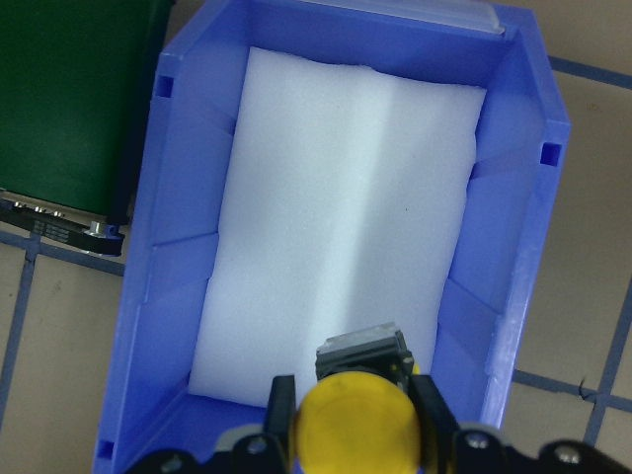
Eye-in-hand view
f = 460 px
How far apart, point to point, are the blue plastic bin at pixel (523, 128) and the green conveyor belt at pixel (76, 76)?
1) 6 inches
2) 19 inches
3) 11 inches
3)
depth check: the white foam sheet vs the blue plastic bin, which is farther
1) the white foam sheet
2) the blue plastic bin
1)
